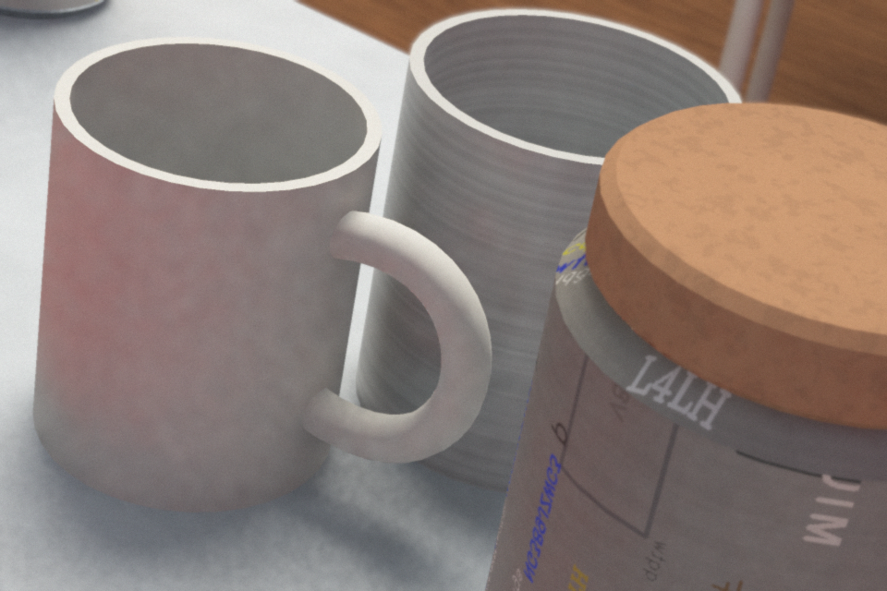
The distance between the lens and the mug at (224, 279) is 0.390 metres.
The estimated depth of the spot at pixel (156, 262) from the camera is 0.389 metres.
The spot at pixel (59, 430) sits 0.422 metres from the camera.
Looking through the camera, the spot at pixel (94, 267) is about 0.396 metres away.
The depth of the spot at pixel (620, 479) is 0.285 metres.
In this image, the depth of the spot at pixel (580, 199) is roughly 0.404 metres.
